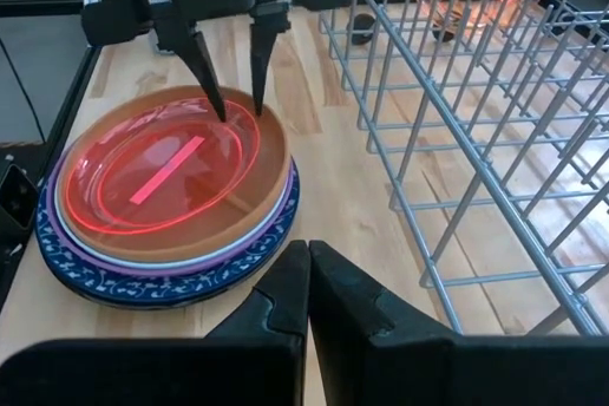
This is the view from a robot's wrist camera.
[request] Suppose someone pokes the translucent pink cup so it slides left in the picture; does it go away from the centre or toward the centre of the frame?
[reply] away from the centre
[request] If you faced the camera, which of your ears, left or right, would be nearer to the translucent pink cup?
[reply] right
